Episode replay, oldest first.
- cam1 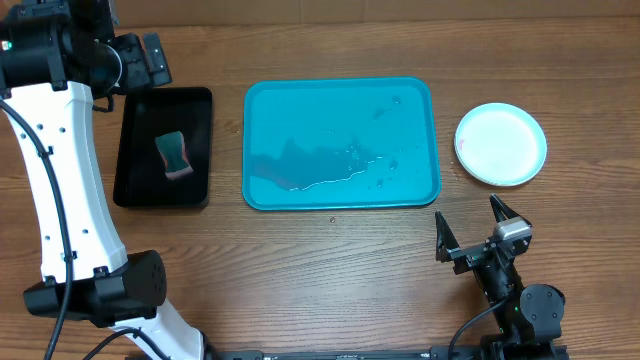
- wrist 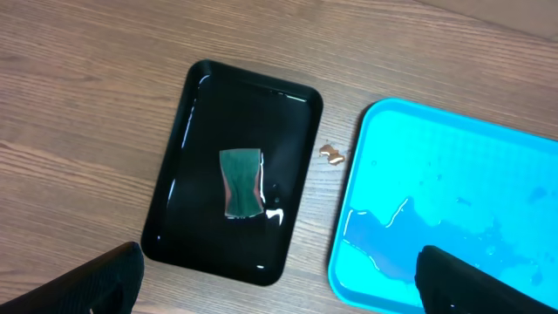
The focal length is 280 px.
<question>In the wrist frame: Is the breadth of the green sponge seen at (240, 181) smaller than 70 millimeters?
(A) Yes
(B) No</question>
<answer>(A)</answer>
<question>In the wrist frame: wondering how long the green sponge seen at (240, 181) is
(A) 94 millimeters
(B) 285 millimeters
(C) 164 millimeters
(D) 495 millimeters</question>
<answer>(A)</answer>
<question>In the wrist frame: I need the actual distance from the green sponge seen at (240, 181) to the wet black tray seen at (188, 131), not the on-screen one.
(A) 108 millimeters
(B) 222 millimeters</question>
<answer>(A)</answer>
